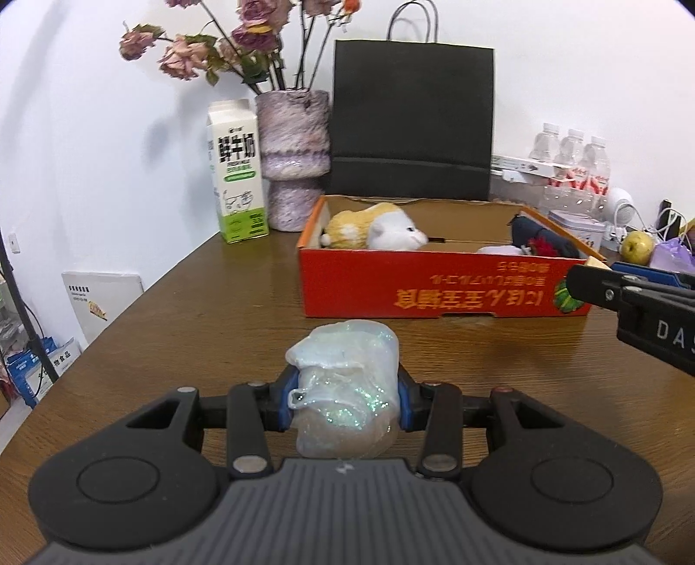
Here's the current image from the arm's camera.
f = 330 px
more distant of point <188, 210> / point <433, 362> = point <188, 210>
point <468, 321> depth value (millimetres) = 302
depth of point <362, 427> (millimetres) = 102
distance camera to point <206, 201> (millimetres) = 657
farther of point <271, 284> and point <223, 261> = point <223, 261>
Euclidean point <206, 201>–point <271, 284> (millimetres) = 405
